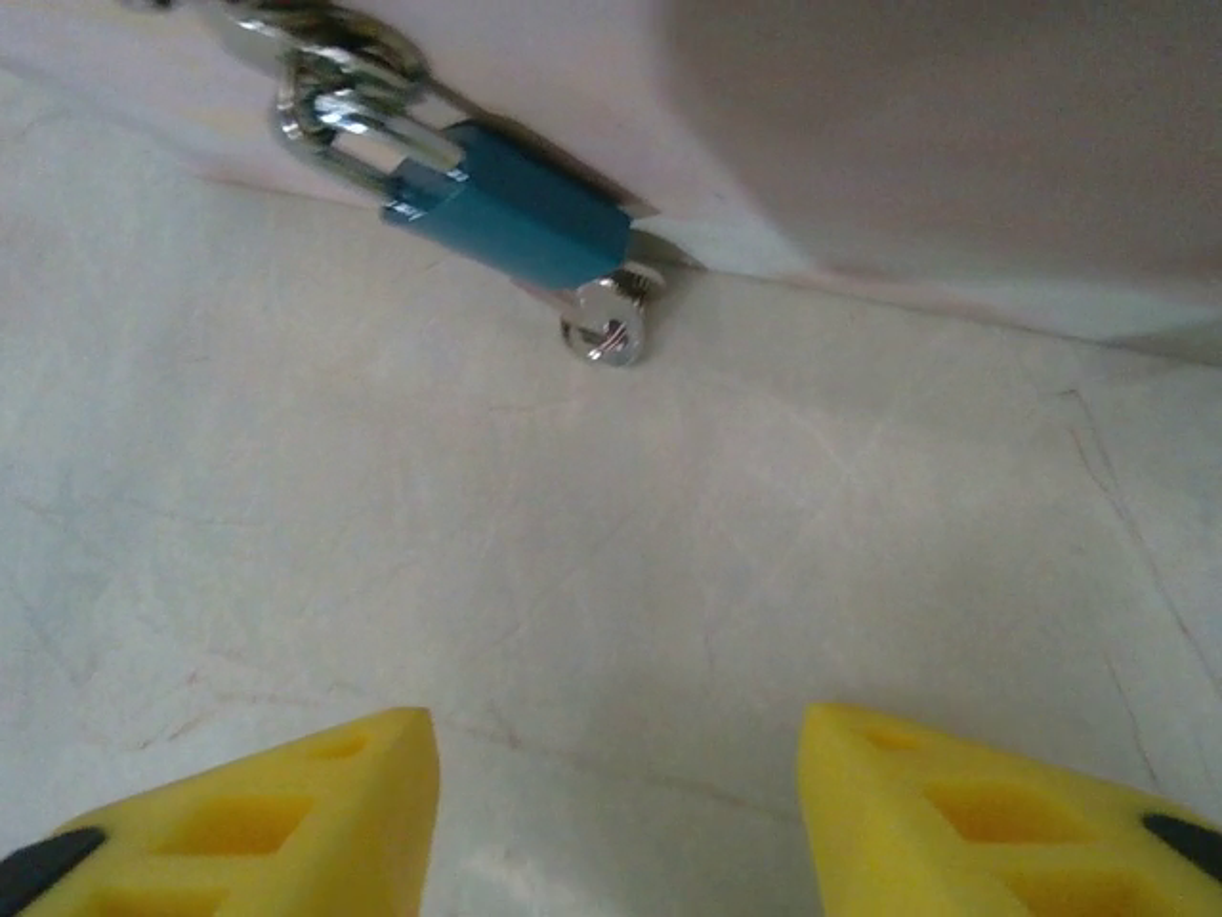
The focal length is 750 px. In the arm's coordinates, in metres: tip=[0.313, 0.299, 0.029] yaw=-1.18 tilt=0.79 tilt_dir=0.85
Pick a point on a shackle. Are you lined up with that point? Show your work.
Shackle: at (344, 119)
Where the gripper would land, going straight down: (662, 729)
Gap right in the picture ≈ -0.012 m
Gap up in the picture ≈ 0.065 m
Picture right, in the arm's axes = (cos(yaw), sin(yaw)) = (cos(-1.18), sin(-1.18)) = (0.381, -0.925)
Picture up, in the arm's axes = (-sin(yaw), cos(yaw)) = (0.925, 0.381)
Move = gap right · picture right + gap up · picture up = -0.012 · (0.381, -0.925) + 0.065 · (0.925, 0.381) = (0.056, 0.036) m
New position = tip + move = (0.313, 0.299) + (0.056, 0.036) = (0.369, 0.335) m
Distance to move = √(0.056² + 0.036²) = 0.067 m
Lined up (within 0.02 m)? 0.067 ≥ 0.02, so no
